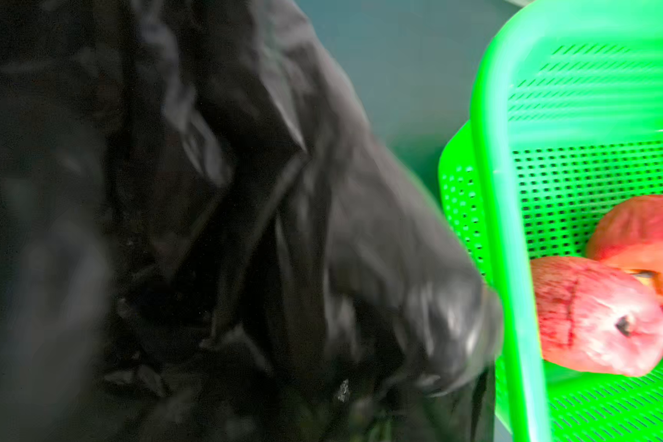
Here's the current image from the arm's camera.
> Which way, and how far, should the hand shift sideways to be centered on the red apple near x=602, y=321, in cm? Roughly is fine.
That's 15 centimeters right.
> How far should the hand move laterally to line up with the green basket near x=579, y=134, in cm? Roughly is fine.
Close to 21 centimeters right.
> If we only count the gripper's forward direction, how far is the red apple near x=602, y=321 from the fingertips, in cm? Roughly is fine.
Something like 4 centimeters.
